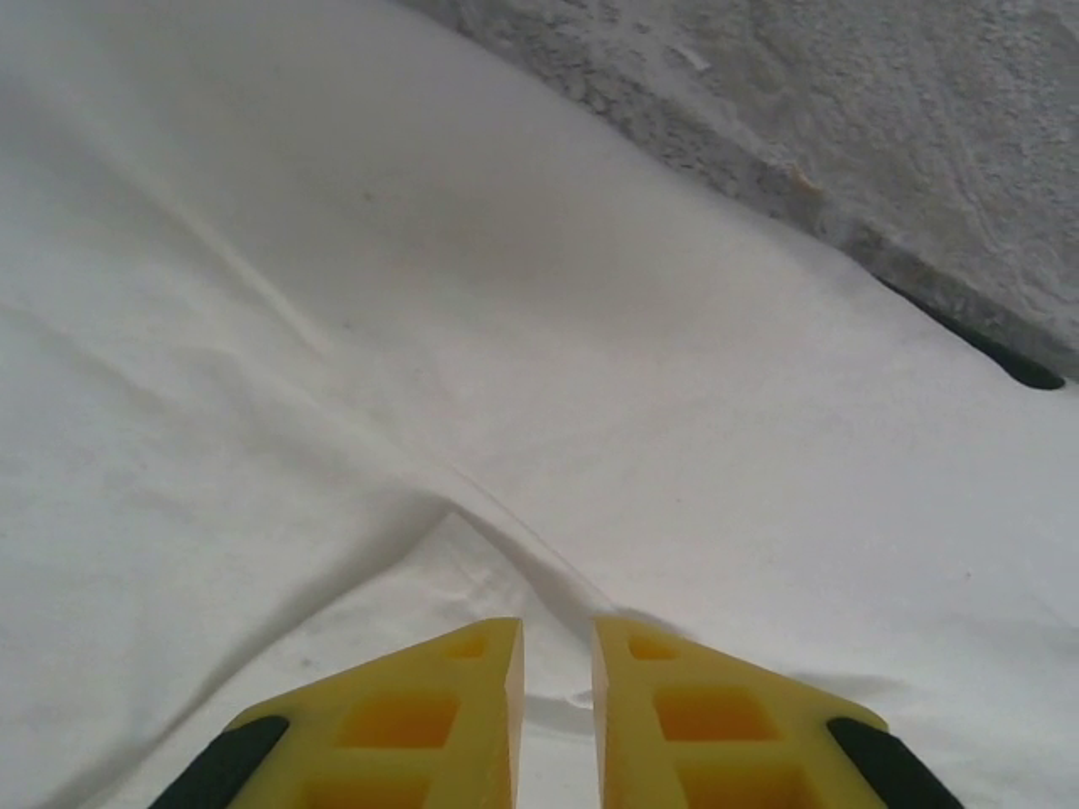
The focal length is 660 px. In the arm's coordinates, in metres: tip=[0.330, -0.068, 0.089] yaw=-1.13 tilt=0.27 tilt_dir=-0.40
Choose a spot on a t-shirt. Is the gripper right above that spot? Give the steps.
T-shirt: pixel (339, 337)
Spot straight below the gripper: (495, 472)
Gap right in the picture: about -0.033 m
Gap up in the picture: about 0.035 m
Picture right, in the arm's axes = (cos(yaw), sin(yaw)) = (cos(-1.13), sin(-1.13)) = (0.427, -0.904)
Picture up, in the arm's axes = (-sin(yaw), cos(yaw)) = (0.904, 0.427)
Move = gap right * picture right + gap up * picture up = -0.033 * (0.427, -0.904) + 0.035 * (0.904, 0.427) = (0.018, 0.045) m
New position = tip + move = (0.330, -0.068) + (0.018, 0.045) = (0.348, -0.023) m
Length of the move = sqrt(0.018^2 + 0.045^2) = 0.048 m
Lined up (within 0.02 m)? 0.048 >= 0.02, so no
